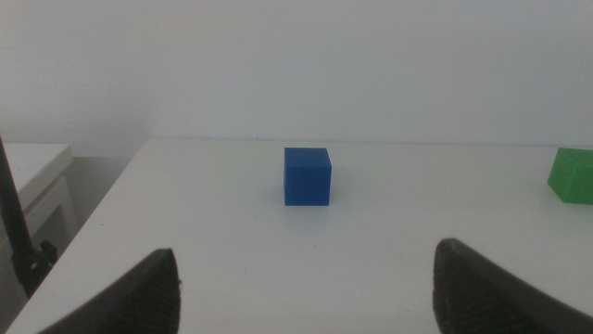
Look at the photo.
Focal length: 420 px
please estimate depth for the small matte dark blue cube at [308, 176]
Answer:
Around 47.0 centimeters
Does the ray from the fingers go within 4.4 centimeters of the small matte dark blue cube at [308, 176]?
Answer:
No
